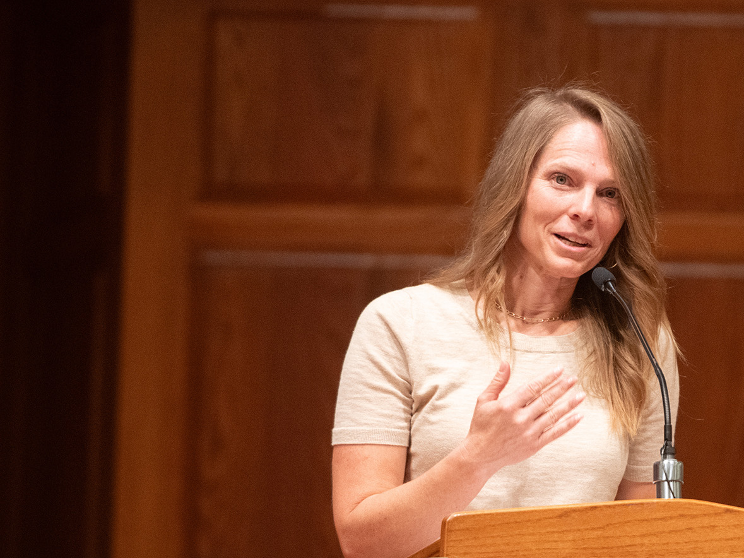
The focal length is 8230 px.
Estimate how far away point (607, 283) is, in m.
9.81
